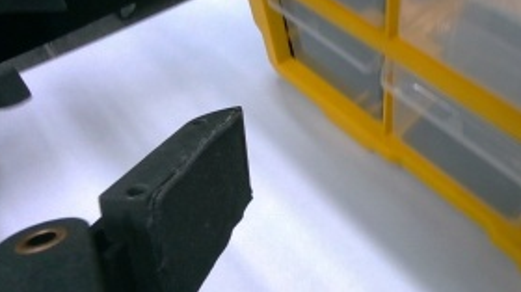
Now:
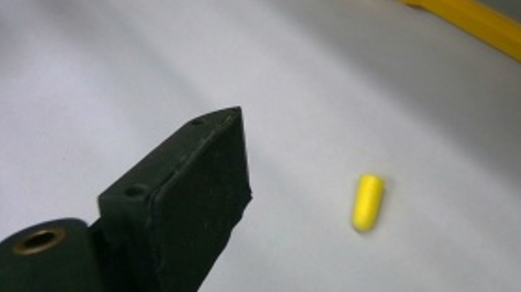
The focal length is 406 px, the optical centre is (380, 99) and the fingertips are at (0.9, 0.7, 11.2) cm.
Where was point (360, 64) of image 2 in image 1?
[350, 212]
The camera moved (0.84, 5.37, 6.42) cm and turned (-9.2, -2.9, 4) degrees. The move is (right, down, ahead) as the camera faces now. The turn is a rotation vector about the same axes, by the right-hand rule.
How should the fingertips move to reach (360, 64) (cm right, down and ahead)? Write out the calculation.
Match in image 1: (350, 212)
Lens distortion: small
Without the rotation = (350, 212) rotated by (9.2, 2.9, -4) degrees = (377, 145)
Shift in y = 145 - 64 = 81 px
Pixels from centre = 145 - 99 = 46 px
Depth = (focal length × move down - pixels from centre × move ahead) / shift = (406 × 5.37 - 46 × 6.42) / 81 = (2180.22 - 295.32) / 81 = 1884.9 / 81 = 23.3 cm
Right of the camera = (x - centre x) × depth / focal length = (360 - 380) × 23.3 / 406 = -1.1 cm
Down from the camera = (y - centre y) × depth / focal length = (64 - 99) × 23.3 / 406 = -2.0 cm
Offset = (right, down, depth) - fingertips = (-1.1, -2.0, 23.3) - (0.9, 0.7, 11.2) = (-2.0, -2.7, 12.1) cm
Would closing now pinch that exact spot? no
